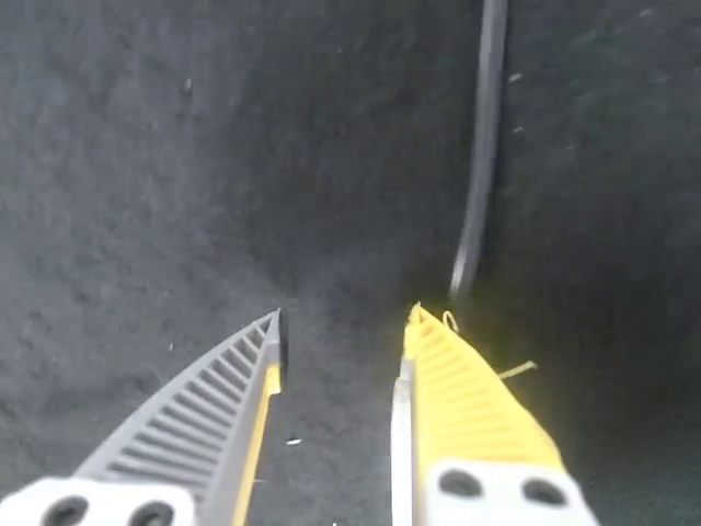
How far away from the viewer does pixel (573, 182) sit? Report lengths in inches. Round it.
The camera is 5 inches from pixel (573, 182).
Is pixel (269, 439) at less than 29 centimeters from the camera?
Yep.
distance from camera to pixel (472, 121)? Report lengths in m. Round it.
About 0.12 meters from the camera.
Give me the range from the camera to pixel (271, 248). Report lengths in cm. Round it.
Somewhere near 13 centimeters.
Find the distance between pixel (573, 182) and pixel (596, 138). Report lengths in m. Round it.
Around 0.01 meters, point to point.
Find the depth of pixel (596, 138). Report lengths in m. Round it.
0.12 meters from the camera.
